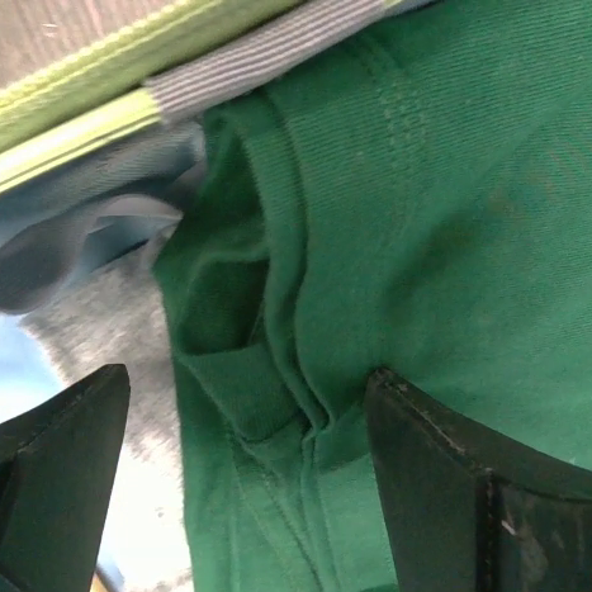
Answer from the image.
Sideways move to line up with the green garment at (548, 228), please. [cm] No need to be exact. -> Right by 7 cm.
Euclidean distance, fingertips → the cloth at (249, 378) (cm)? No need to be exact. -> 2 cm.
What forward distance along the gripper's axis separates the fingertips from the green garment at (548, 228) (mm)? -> 12 mm.
